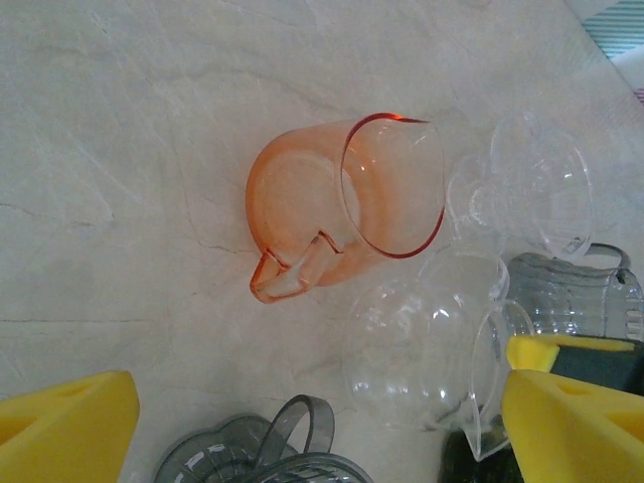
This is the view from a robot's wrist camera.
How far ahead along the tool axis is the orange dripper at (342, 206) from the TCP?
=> about 104 mm
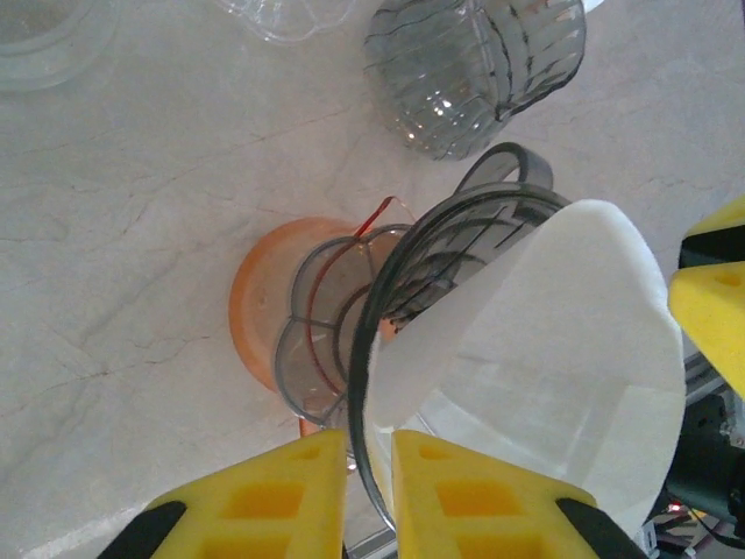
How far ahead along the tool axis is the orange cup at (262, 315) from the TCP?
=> about 150 mm
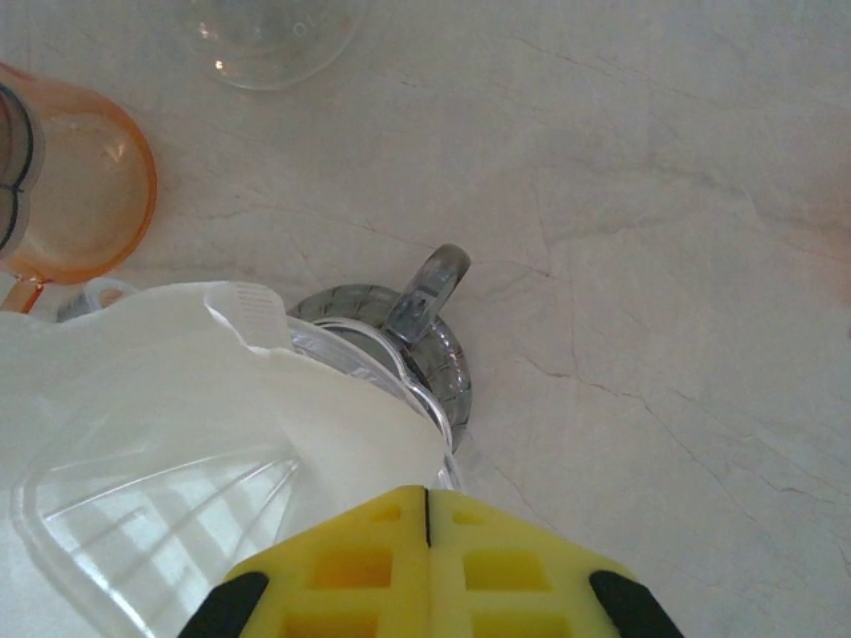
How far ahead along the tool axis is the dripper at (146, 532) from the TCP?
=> about 27 mm
